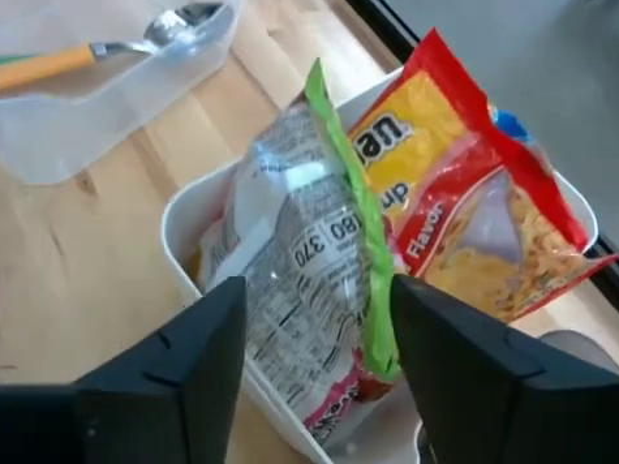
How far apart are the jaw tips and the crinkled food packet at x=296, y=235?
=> About 37 mm.
